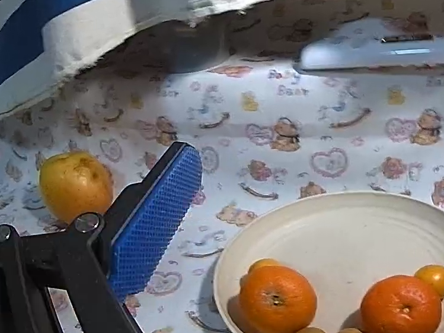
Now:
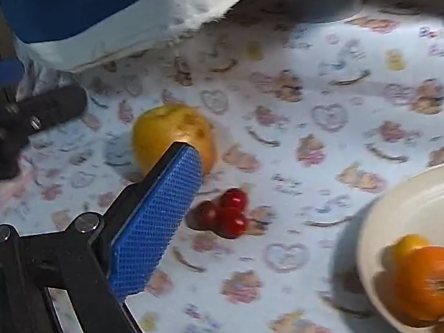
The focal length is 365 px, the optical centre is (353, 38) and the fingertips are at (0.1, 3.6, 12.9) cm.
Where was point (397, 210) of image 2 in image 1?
[260, 240]
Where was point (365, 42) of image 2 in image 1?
[222, 87]
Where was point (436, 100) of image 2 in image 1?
[293, 137]
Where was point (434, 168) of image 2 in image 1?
[297, 202]
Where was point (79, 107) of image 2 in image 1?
out of view
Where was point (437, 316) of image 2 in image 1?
out of view
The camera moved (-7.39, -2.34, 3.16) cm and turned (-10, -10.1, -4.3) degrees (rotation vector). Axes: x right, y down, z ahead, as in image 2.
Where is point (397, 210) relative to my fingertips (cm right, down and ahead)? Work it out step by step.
In image 1: (260, 240)
Lens distortion: too large to triangulate
Estimated depth ≈ 27.1 cm
Right of the camera ≈ 3.6 cm
Down from the camera ≈ 13.9 cm
From the fingertips = (right, down, depth) - fingertips = (3.6, 13.9, 27.1) - (0.1, 3.6, 12.9) = (3.5, 10.3, 14.2) cm
If I closed now, would that point be between the fingertips? no
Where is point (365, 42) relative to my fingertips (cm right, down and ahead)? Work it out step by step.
In image 1: (222, 87)
Lens distortion: too large to triangulate
Estimated depth ≈ 31.0 cm
Right of the camera = (x - centre x) * depth / focal length = (365 - 353) * 31.0 / 365 = 1.0 cm
Down from the camera = (y - centre y) * depth / focal length = (42 - 38) * 31.0 / 365 = 0.3 cm
From the fingertips = (right, down, depth) - fingertips = (1.0, 0.3, 31.0) - (0.1, 3.6, 12.9) = (0.9, -3.3, 18.1) cm
If I closed now, would that point be between the fingertips? no
